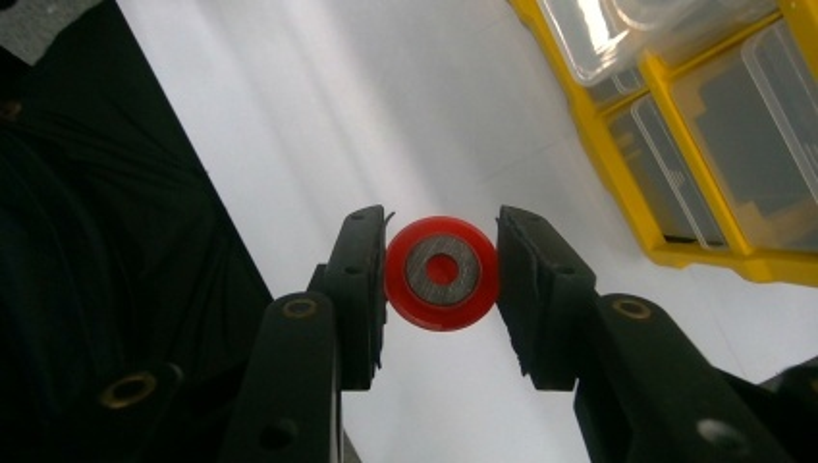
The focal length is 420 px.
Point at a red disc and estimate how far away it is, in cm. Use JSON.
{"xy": [438, 317], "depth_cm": 9.2}
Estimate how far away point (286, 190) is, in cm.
37.9
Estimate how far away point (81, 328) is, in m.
0.38
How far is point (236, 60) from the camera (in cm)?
37.5
